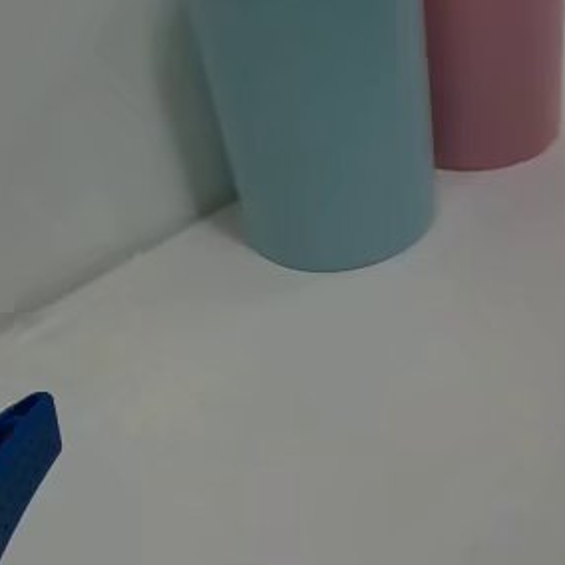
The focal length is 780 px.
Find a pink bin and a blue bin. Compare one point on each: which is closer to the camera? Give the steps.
Pink bin: at (492, 16), depth ≈ 58.1 cm
Blue bin: at (321, 98), depth ≈ 48.8 cm
Compare the depths: 48.8 < 58.1
Closer: blue bin
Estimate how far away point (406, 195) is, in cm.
55.2
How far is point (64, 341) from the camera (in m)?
0.536
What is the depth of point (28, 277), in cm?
55.6
